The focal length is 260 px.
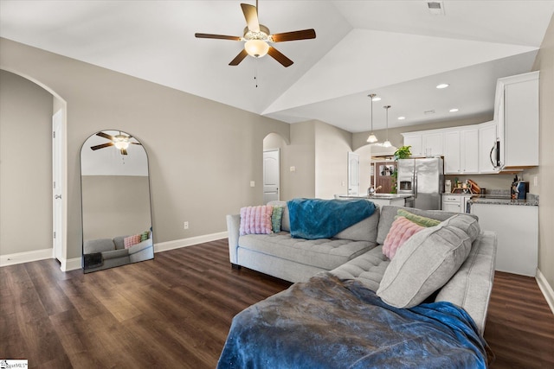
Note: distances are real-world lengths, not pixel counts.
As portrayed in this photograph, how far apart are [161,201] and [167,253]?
86cm

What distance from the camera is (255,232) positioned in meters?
3.27

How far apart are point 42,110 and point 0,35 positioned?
1362 millimetres

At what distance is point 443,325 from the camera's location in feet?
3.44

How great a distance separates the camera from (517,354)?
5.56 ft

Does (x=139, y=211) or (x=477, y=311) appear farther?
(x=139, y=211)

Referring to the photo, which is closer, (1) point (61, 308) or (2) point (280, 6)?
(1) point (61, 308)

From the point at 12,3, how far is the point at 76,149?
1614 millimetres

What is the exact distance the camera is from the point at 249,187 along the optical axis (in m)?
5.80

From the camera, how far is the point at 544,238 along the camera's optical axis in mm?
2709

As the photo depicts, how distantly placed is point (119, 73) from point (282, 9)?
254 centimetres

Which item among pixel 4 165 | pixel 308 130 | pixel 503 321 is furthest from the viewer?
pixel 308 130

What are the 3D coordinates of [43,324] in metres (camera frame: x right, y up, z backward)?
(-1.89, -1.14, -2.09)

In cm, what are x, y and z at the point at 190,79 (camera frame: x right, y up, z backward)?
(-147, 177, -436)

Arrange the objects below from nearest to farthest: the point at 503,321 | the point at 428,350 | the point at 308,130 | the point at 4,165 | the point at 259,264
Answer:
1. the point at 428,350
2. the point at 503,321
3. the point at 259,264
4. the point at 4,165
5. the point at 308,130

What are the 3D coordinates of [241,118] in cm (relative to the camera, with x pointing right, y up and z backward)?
(-78, 143, -560)

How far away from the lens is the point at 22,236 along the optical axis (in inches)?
148

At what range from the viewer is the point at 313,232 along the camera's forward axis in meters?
2.97

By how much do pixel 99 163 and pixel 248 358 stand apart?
3698mm

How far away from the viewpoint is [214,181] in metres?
5.09

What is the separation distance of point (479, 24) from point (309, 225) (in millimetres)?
3013

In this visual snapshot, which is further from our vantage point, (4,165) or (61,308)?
(4,165)

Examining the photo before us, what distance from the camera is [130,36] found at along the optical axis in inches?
129
